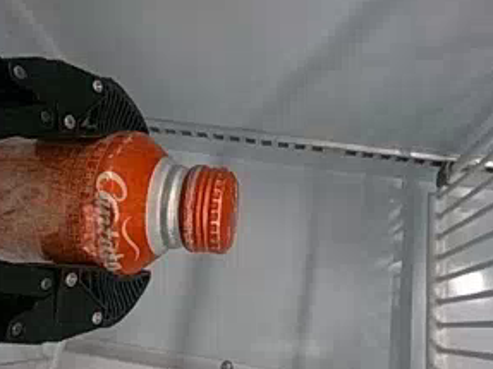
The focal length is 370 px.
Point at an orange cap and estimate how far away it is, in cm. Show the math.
Position in the image: (212, 208)
Endpoints: (205, 250), (211, 167)
Size in pixels = √((211 - 205)² + (250 - 167)²) = 83 px
Real size ≈ 3.7 cm
Distance from the camera = focal length × real size / size in pixels = 370 × 3.7 / 83 = 16.5 cm
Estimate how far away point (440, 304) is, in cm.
27.4
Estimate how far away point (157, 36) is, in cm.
22.0
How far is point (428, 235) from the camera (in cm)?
30.5
